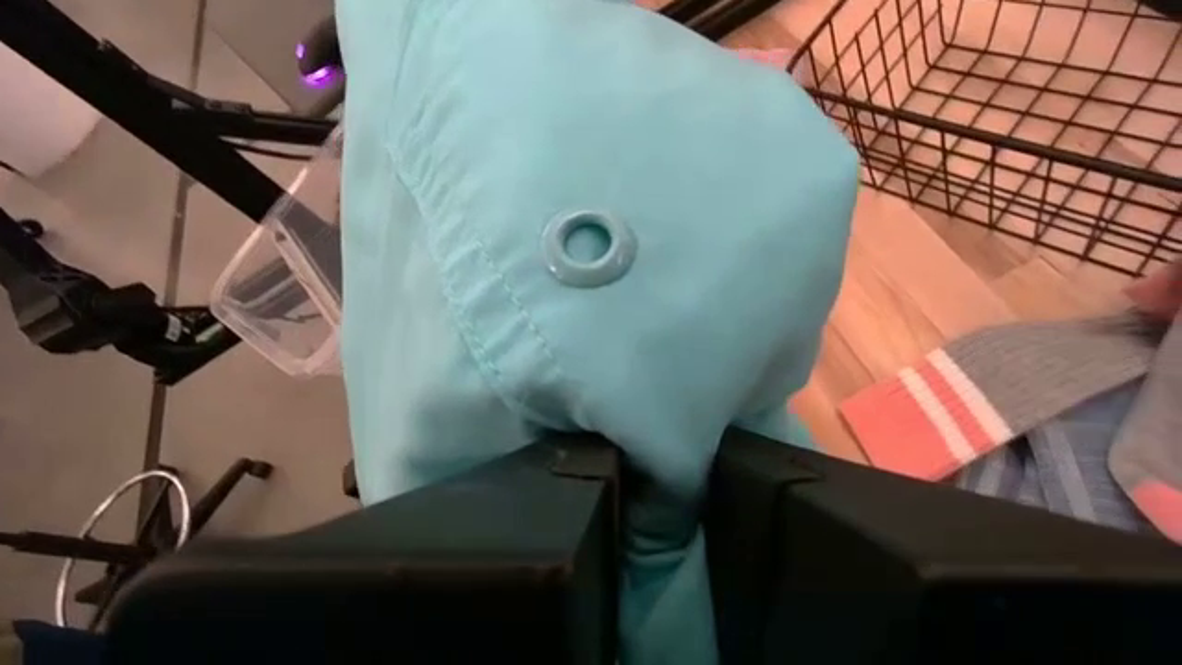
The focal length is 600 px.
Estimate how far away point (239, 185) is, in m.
0.58
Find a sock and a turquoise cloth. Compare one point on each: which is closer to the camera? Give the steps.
Sock: at (1016, 372), depth ~ 34.5 cm
Turquoise cloth: at (540, 109), depth ~ 9.5 cm
Depths: 9.5 < 34.5
Closer to the camera: turquoise cloth
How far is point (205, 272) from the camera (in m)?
2.61
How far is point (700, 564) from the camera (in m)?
0.09
